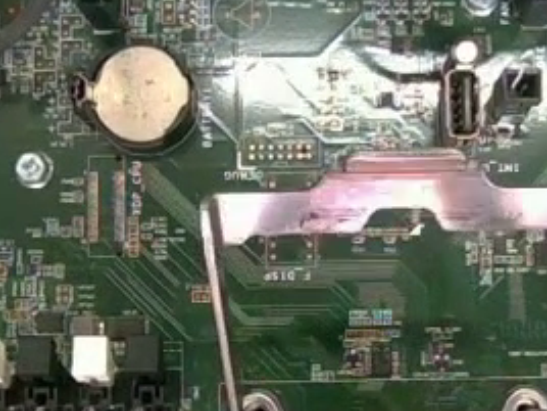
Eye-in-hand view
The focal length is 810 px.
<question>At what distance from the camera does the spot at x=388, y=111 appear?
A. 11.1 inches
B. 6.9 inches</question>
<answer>B. 6.9 inches</answer>
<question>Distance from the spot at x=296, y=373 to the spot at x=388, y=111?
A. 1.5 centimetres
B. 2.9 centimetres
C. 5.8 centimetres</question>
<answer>C. 5.8 centimetres</answer>
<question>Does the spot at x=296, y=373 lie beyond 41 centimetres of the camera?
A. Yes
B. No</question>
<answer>B. No</answer>
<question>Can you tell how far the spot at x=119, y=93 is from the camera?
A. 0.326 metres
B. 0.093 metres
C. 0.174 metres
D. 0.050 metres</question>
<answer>C. 0.174 metres</answer>
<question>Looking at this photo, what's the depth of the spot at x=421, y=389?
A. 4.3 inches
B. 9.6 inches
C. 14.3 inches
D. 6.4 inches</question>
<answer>D. 6.4 inches</answer>
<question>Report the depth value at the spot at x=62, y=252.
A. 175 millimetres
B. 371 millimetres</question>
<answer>A. 175 millimetres</answer>
